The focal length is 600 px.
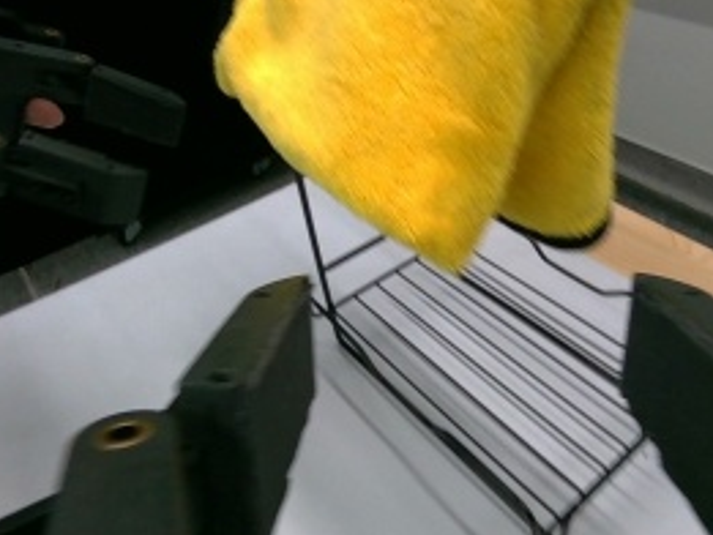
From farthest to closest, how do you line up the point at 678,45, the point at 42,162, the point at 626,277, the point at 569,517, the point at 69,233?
the point at 69,233
the point at 678,45
the point at 626,277
the point at 569,517
the point at 42,162

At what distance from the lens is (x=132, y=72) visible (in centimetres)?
140.3

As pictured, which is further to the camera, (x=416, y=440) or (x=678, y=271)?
(x=678, y=271)

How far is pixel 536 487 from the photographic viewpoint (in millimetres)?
310

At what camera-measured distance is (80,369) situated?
0.429 metres

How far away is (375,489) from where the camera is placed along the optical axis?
0.325 meters

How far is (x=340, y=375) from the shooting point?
15.43 inches

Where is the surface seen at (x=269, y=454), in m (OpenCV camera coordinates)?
(-0.011, 0.024, 0.077)

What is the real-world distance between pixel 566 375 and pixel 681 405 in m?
0.300

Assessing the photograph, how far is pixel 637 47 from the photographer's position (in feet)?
4.556

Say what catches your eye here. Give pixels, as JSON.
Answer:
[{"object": "towel", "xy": [443, 85]}]

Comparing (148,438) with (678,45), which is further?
(678,45)

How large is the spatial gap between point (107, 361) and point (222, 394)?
0.396 meters

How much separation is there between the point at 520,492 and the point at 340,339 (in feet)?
0.522

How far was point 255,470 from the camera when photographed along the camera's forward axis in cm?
7.2

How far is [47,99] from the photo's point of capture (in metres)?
0.273

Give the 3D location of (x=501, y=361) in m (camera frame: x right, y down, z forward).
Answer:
(0.095, 0.061, 0.378)

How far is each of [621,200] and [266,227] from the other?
124.3 centimetres
